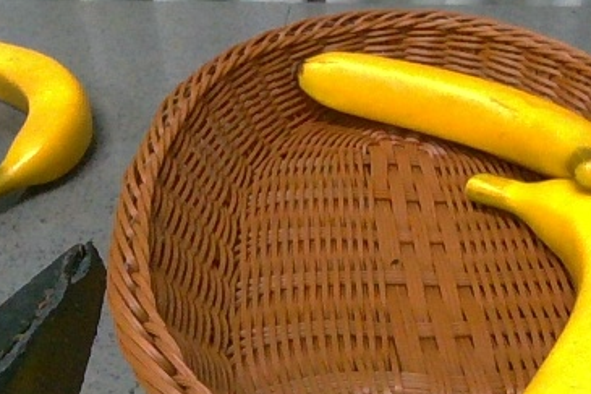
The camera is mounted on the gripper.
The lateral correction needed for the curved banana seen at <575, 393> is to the right.
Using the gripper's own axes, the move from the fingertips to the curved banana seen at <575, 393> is 8.3 cm right, 11.3 cm down and 5.8 cm forward.
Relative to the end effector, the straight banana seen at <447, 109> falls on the right.
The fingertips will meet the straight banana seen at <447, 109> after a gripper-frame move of 8.0 cm right, 11.5 cm down and 24.4 cm forward.
